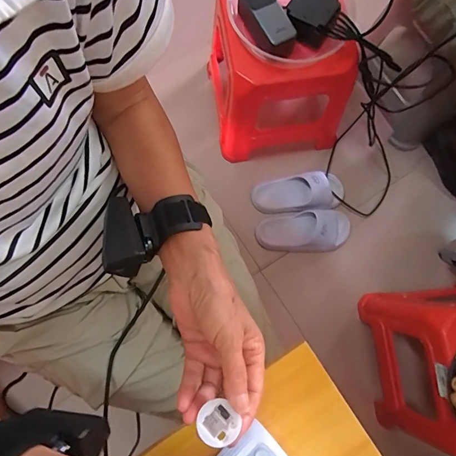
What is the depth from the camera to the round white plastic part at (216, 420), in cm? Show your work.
Edge pixels: (219, 398), (219, 449)
Actual size parallel to the image plane ≈ 3.9 cm
Size in the image = 449 - 398 = 51 px
Focal length ≈ 340 px
Distance = focal length * actual size / size in the image = 340 * 3.9 / 51 = 26.0 cm
